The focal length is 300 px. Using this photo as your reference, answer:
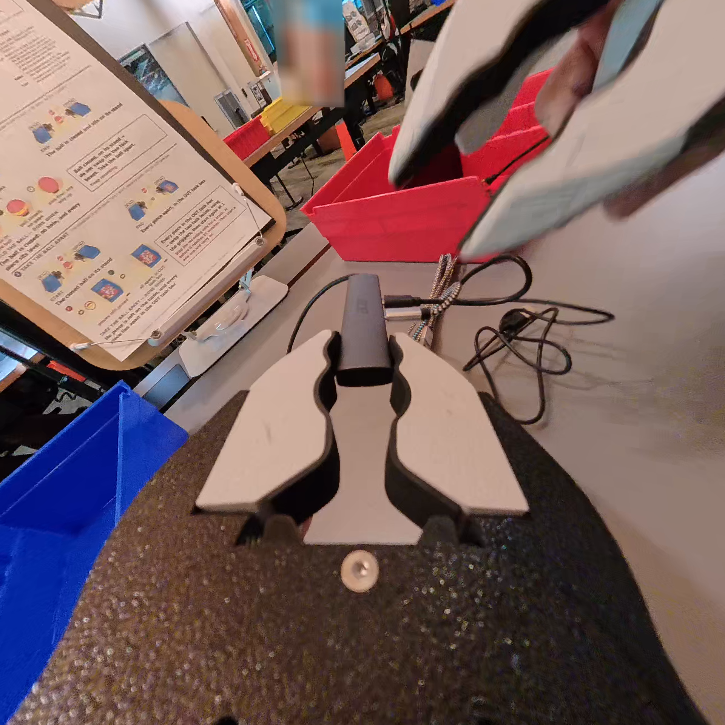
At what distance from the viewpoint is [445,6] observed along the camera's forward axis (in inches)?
88.60

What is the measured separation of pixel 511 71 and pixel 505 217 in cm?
5.0

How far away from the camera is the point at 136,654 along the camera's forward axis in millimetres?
41

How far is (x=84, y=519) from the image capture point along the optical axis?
0.386m

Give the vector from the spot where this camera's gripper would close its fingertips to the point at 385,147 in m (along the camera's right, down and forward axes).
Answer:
(0.040, -0.358, 0.378)

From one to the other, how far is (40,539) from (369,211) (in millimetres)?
551

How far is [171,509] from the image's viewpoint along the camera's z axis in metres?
0.062

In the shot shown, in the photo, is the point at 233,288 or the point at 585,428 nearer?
the point at 585,428

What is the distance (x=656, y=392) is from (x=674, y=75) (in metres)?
0.188

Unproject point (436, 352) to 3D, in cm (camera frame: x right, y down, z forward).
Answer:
(7.4, -1.0, 30.1)

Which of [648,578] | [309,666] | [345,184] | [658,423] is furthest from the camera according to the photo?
[345,184]

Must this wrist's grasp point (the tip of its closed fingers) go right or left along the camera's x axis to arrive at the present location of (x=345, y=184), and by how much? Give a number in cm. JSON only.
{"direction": "left", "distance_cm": 2.7}

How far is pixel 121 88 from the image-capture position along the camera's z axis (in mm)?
401

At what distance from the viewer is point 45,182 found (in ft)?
1.207

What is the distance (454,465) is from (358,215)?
383 millimetres

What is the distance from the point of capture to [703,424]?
0.575ft

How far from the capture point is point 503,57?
0.292 feet

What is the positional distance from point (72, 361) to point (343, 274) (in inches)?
26.40

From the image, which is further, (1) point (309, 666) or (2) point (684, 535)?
(2) point (684, 535)

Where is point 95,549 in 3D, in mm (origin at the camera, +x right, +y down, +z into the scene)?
(-309, 217, 351)

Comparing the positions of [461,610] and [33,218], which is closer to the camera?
[461,610]

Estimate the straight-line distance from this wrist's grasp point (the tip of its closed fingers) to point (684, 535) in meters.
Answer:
0.189

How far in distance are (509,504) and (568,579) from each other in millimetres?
14

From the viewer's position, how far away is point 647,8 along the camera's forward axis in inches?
3.79

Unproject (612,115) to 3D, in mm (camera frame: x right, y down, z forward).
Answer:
(65, -64, 79)

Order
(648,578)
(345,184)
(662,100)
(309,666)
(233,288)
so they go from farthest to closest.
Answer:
(233,288) → (345,184) → (648,578) → (662,100) → (309,666)

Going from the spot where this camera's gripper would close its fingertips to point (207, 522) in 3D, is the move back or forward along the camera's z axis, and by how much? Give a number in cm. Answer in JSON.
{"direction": "back", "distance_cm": 8.4}
